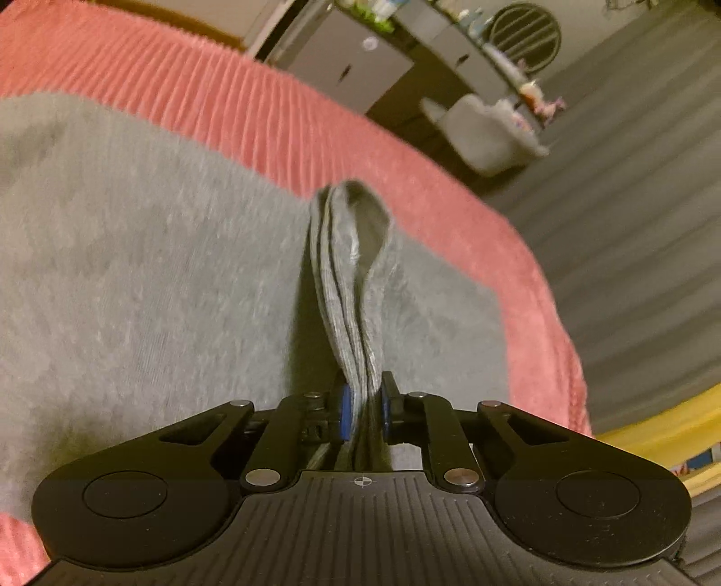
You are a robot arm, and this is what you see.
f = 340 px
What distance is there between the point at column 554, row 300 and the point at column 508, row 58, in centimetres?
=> 134 cm
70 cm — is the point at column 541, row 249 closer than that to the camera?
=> nope
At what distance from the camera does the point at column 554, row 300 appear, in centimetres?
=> 127 cm
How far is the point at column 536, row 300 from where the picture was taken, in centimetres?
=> 67 cm
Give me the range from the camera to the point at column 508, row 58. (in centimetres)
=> 140 cm
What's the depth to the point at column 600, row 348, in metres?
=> 1.07 m
